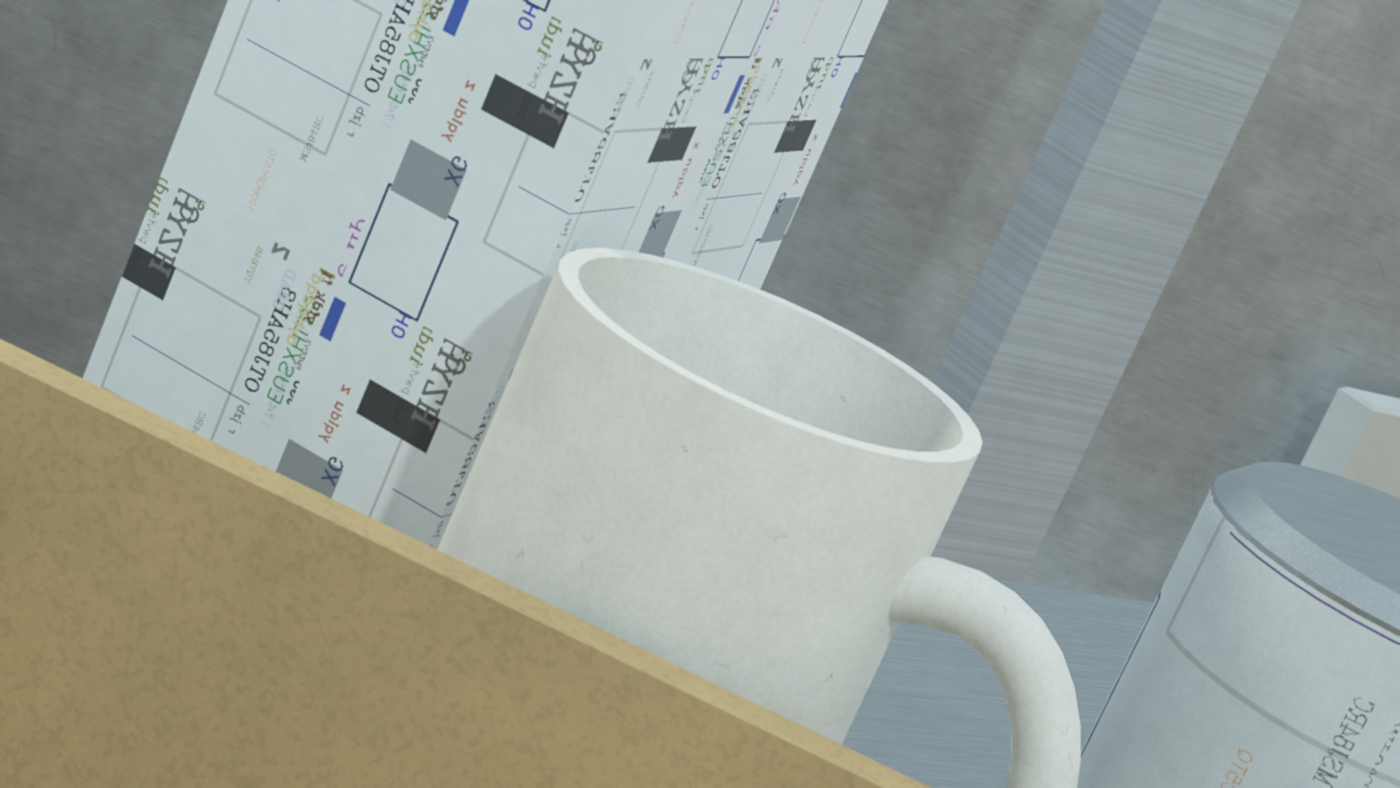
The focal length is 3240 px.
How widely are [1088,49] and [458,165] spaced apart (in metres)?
1.475

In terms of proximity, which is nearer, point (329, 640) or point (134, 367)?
point (329, 640)

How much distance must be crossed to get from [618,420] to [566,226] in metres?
0.054

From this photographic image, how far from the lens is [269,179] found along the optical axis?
511 millimetres

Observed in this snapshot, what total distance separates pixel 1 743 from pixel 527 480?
83 mm

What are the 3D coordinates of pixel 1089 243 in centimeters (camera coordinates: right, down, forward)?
(23.5, -9.1, 196.1)

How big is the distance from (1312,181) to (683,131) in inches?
93.03

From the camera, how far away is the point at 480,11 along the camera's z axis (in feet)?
1.619

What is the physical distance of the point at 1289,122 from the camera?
9.174ft

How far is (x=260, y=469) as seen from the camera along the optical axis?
450 mm

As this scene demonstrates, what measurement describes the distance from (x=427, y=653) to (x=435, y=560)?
0.013 meters

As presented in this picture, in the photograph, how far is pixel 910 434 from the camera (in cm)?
49.3

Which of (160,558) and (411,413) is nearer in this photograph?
(160,558)

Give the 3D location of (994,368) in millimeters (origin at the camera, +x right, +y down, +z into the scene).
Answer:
(178, -15, 1966)

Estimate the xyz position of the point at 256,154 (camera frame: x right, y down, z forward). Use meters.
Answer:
(-0.070, -0.038, 0.512)

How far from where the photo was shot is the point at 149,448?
44.6 centimetres

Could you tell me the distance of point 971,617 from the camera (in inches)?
18.16

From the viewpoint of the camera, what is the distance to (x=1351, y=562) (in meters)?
0.505

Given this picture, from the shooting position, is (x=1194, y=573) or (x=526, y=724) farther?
(x=1194, y=573)

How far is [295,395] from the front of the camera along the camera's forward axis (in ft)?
1.683

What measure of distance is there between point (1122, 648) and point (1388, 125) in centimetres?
207.7
